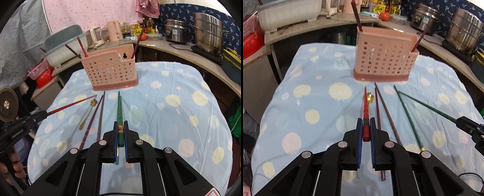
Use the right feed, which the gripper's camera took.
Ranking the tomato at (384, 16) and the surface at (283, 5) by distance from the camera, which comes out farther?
The tomato at (384, 16) is further away.
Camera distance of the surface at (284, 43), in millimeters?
Depth: 491 millimeters.
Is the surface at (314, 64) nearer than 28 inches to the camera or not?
yes
